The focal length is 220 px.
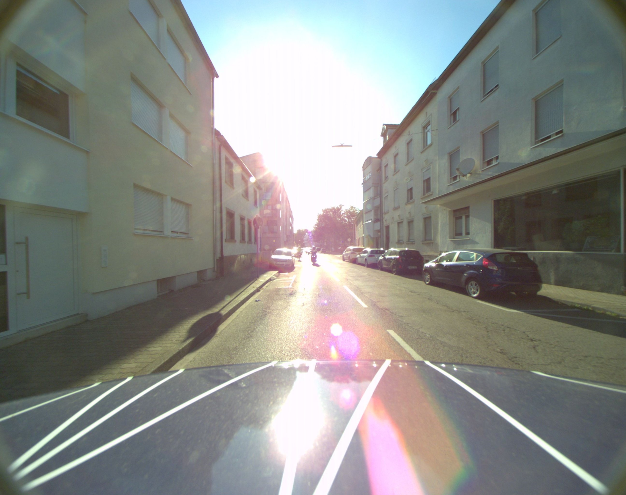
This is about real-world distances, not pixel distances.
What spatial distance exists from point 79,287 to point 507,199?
13785 millimetres

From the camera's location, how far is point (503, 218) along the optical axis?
951cm

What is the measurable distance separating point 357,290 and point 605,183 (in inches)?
308

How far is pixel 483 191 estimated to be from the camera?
9189 millimetres

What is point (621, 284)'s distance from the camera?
19.3ft

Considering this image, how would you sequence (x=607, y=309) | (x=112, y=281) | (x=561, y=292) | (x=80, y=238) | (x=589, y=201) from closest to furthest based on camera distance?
(x=80, y=238) → (x=112, y=281) → (x=607, y=309) → (x=561, y=292) → (x=589, y=201)

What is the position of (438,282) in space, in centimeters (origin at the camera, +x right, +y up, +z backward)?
(450, -118, -799)

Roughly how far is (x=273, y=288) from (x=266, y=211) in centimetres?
2968

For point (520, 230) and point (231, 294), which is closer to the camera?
point (231, 294)

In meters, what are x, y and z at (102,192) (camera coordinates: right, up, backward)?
(-4.55, 1.22, -4.73)

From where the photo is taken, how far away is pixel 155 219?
658cm

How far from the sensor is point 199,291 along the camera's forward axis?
819 centimetres

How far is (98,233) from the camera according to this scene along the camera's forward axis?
182 inches

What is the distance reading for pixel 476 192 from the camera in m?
9.57

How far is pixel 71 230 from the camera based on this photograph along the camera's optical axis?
4323 mm

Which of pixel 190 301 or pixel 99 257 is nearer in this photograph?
pixel 99 257

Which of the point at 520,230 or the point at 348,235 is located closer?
the point at 520,230

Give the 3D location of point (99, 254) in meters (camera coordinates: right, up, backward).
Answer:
(-4.53, -0.09, -4.63)

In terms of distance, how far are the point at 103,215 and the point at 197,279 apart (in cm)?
508

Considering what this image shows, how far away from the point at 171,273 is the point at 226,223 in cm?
561

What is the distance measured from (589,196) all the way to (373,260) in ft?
35.4

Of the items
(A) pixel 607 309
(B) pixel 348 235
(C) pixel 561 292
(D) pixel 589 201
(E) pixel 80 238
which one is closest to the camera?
(E) pixel 80 238

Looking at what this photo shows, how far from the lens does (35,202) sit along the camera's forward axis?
3.58 meters
